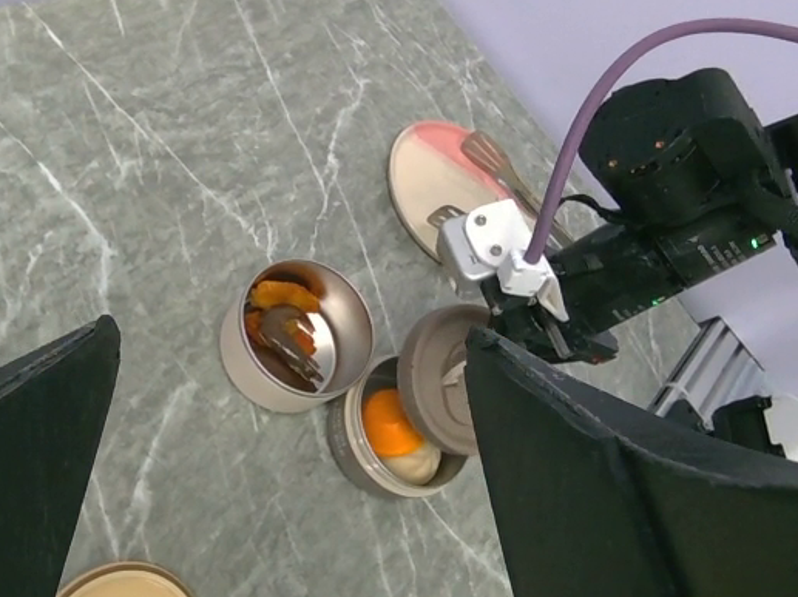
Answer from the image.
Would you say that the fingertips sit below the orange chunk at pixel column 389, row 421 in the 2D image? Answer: no
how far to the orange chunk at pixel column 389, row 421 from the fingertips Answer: 356 millimetres
